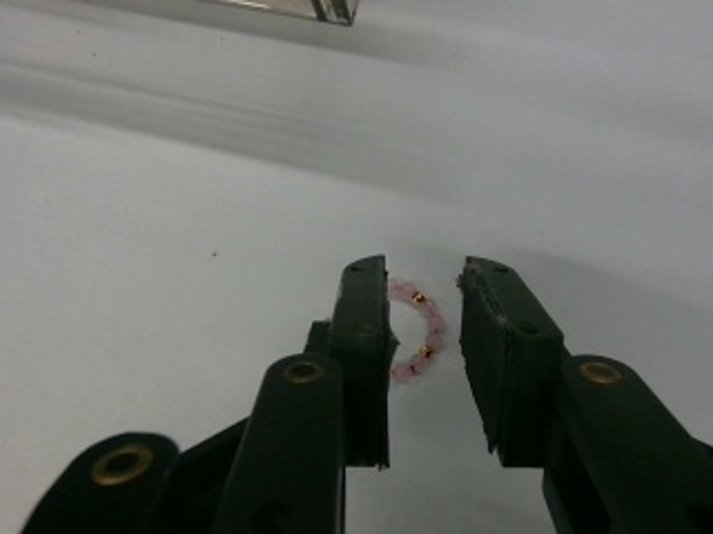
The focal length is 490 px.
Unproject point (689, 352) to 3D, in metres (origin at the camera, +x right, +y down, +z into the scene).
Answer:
(0.084, 0.022, 0.117)

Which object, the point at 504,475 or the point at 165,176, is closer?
the point at 504,475

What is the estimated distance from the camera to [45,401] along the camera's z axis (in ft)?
0.467

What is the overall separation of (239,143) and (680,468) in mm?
133

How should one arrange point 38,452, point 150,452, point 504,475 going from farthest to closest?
point 38,452 → point 504,475 → point 150,452

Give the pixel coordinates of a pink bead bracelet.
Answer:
(420,330)

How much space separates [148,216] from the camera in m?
0.148

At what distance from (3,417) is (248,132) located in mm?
108

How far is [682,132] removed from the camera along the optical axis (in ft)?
0.416

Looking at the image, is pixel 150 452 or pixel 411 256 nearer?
pixel 150 452

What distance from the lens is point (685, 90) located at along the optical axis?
5.07 inches

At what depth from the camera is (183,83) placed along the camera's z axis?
154mm

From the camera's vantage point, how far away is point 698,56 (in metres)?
0.130

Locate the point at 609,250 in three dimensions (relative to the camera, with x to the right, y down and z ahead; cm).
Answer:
(6.7, -0.4, 12.5)

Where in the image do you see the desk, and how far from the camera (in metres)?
[134, 277], 0.145 metres

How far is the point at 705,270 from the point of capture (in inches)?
4.72

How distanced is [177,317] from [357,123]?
0.076 metres

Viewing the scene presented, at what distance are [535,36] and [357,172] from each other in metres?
0.066

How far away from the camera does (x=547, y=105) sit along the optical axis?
0.441ft
